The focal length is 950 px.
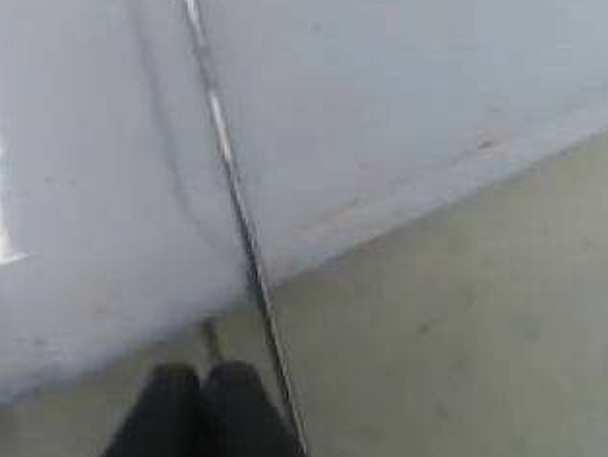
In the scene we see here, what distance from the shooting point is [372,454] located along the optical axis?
19.8 centimetres

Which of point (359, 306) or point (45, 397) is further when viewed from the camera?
point (359, 306)

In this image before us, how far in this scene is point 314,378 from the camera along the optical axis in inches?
7.42

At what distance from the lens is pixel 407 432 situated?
0.672 ft

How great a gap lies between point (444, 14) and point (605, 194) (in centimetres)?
7.1

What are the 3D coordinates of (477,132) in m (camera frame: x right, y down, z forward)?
(0.038, -0.021, 0.214)

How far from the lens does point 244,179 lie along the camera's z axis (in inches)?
6.85

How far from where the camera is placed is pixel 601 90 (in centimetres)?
24.3

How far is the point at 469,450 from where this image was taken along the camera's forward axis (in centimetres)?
21.7

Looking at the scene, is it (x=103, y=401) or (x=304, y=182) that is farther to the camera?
(x=304, y=182)

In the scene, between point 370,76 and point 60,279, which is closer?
point 60,279

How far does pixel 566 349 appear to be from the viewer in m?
0.24

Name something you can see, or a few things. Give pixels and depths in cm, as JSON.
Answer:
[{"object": "skewer", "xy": [213, 101], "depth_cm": 16.8}]

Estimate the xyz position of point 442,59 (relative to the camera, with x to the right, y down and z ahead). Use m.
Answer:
(0.029, -0.036, 0.208)

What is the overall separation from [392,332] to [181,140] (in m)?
0.07

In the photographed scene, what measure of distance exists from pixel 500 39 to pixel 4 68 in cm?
11.9

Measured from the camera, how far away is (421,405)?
207 millimetres

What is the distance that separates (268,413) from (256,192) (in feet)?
0.26
